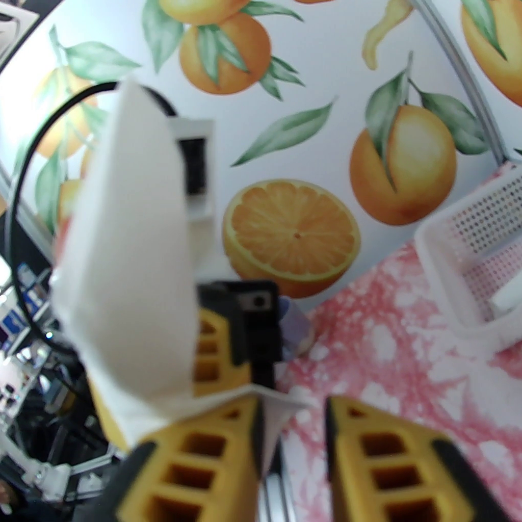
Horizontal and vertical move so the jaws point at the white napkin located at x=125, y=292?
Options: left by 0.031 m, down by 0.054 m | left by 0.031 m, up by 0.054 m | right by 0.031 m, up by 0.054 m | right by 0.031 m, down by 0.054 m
left by 0.031 m, up by 0.054 m
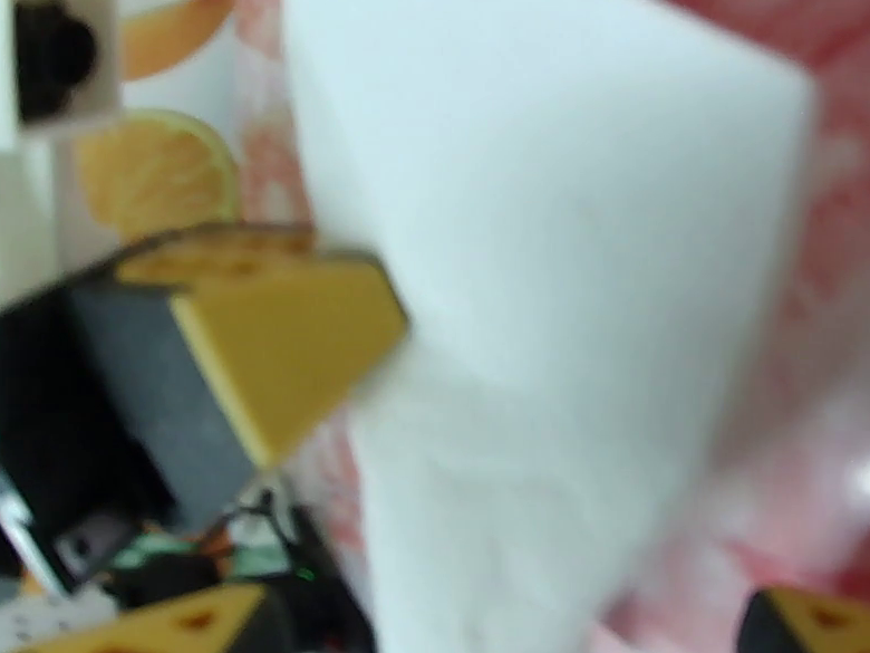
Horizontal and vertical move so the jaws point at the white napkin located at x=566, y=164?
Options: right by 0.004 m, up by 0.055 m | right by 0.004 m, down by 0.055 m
right by 0.004 m, up by 0.055 m
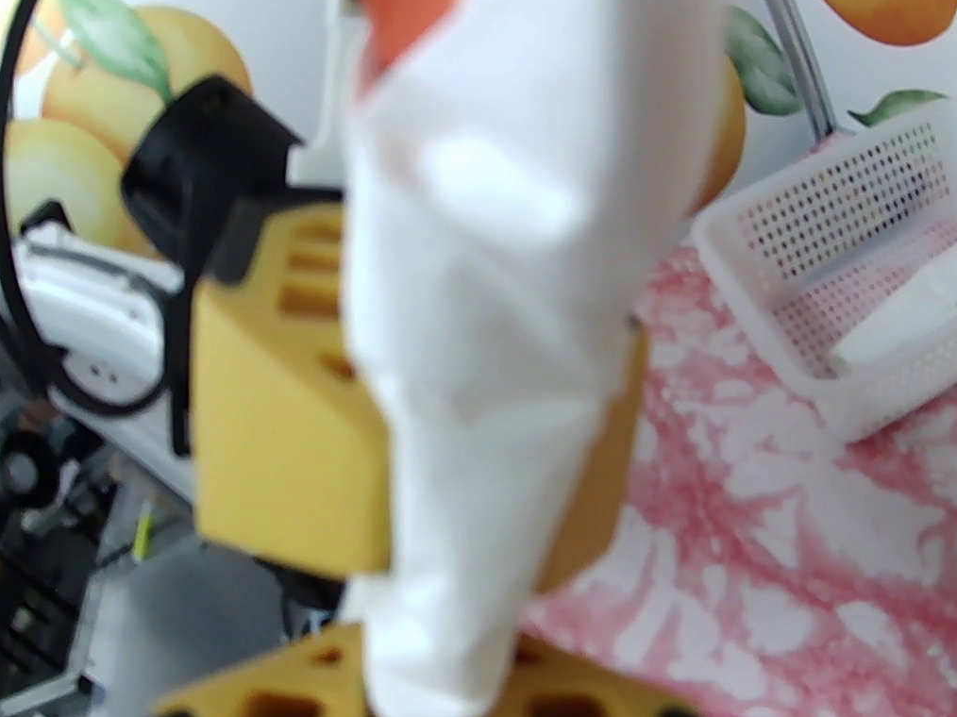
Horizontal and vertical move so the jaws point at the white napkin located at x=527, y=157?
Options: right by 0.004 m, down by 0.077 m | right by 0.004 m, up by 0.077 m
right by 0.004 m, up by 0.077 m
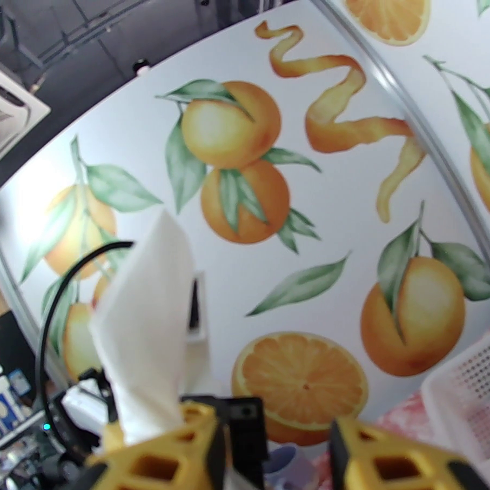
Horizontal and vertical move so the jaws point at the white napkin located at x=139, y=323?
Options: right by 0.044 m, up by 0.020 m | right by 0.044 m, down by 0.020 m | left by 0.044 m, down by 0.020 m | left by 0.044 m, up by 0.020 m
left by 0.044 m, up by 0.020 m
